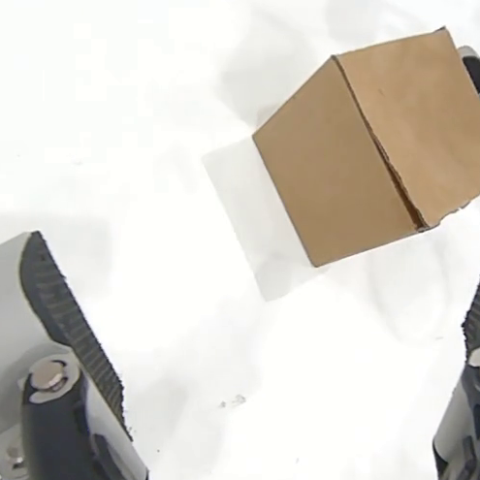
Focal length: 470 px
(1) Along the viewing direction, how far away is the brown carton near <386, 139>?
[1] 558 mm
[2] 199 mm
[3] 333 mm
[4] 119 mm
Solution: 2
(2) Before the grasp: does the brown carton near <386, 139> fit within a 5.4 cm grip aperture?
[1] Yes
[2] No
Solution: 2
